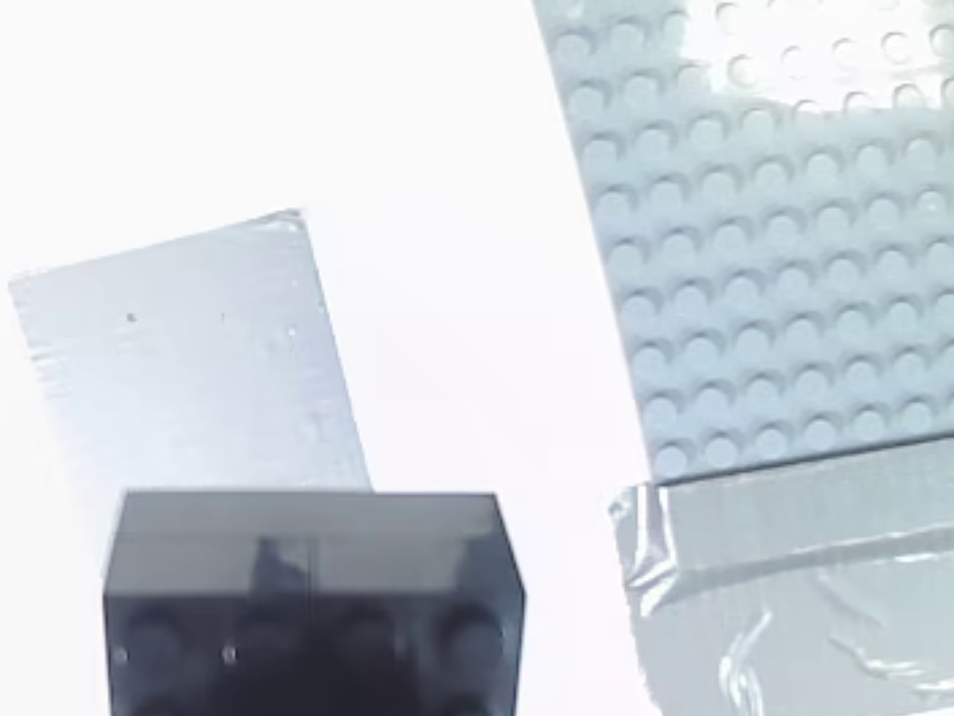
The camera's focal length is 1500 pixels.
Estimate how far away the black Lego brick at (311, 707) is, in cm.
11.6
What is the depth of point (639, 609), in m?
0.236
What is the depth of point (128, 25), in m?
0.215
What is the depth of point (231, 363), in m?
0.235
